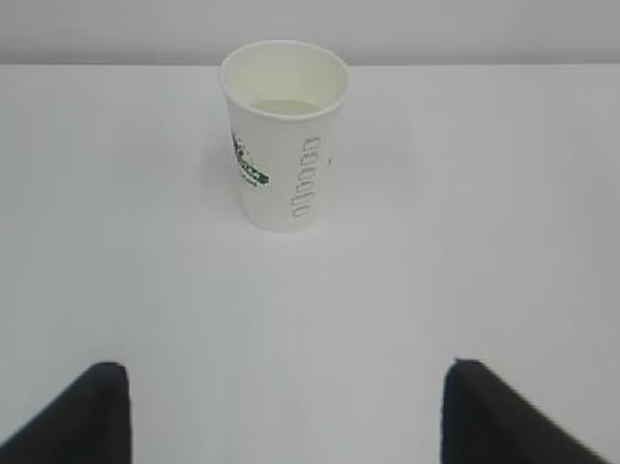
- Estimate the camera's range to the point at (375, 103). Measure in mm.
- 630mm
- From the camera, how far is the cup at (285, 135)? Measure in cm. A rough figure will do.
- 43cm
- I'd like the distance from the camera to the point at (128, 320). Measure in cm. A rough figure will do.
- 45cm
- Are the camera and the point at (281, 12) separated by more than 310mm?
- yes
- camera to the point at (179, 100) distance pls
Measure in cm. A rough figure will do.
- 62cm
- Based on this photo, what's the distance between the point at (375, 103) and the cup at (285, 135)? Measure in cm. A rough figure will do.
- 22cm
